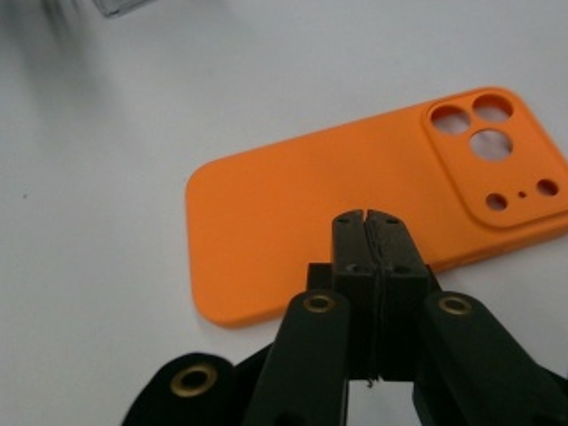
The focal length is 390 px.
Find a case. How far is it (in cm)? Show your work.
Location: (306, 205)
Endpoints: (188, 254), (559, 150)
Apparent size = sqrt((559 - 188)^2 + (254 - 150)^2) = 385 px
Real size ≈ 15.1 cm
Depth = focal length * real size / apparent size = 390 * 15.1 / 385 = 15.3 cm
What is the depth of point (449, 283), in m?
0.144
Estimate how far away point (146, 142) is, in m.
0.200
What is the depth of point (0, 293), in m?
0.167
